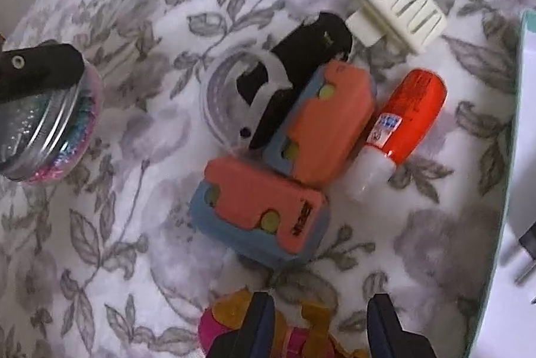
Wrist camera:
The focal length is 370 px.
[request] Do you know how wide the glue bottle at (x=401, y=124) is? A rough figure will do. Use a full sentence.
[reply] The real-world width of the glue bottle at (x=401, y=124) is close to 1 inch.
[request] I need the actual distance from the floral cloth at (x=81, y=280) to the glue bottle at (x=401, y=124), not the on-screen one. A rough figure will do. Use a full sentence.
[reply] A straight line from the floral cloth at (x=81, y=280) to the glue bottle at (x=401, y=124) would be 9 inches long.
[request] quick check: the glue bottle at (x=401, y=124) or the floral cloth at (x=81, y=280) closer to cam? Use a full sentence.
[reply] Between the glue bottle at (x=401, y=124) and the floral cloth at (x=81, y=280), the one closer to the camera is the glue bottle.
